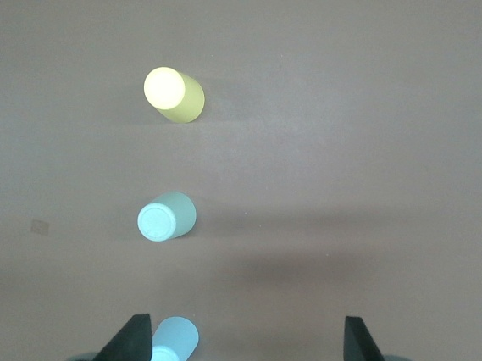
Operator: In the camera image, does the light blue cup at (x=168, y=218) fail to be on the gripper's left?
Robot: no
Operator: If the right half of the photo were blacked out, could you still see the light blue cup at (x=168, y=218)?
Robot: yes
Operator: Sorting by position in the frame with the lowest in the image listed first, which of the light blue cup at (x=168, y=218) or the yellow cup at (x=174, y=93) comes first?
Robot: the light blue cup
